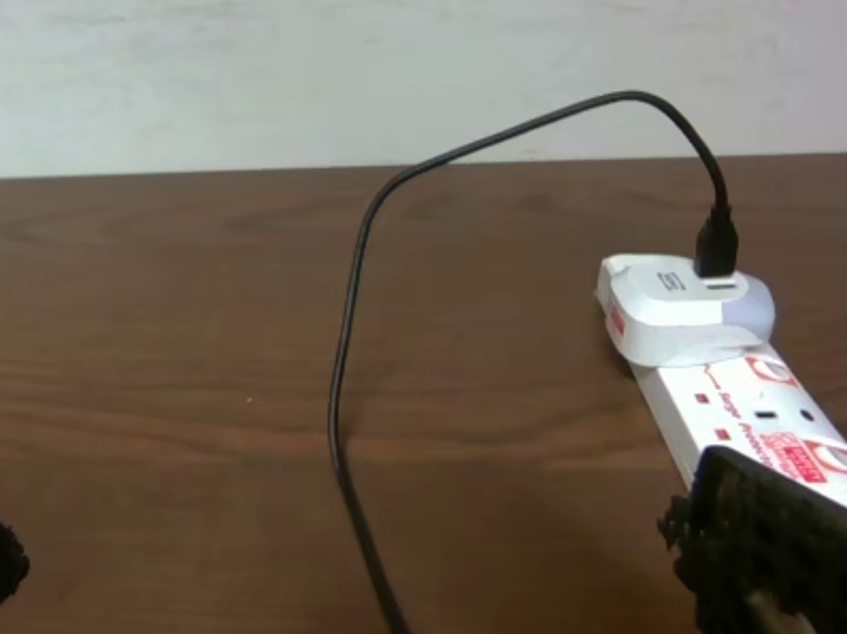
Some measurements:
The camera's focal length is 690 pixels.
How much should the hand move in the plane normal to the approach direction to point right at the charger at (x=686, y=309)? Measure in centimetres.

The in-plane displacement from the gripper axis to the charger at (x=686, y=309) amounts to 16.8 cm to the right and 7.8 cm down.

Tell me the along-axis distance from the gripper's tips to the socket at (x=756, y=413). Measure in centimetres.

The forward offset of the socket at (x=756, y=413) from the gripper's fingertips along the gripper's pointing direction is 16.3 cm.

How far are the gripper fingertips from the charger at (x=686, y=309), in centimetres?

Right now, the charger at (x=686, y=309) is 28.3 cm from the gripper tips.

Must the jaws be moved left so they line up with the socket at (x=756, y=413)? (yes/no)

no

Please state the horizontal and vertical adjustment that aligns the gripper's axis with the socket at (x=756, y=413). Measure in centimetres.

In the gripper's own frame, pointing the fingers straight at the socket at (x=756, y=413) calls for a shift of 17.8 cm to the right and 10.0 cm down.

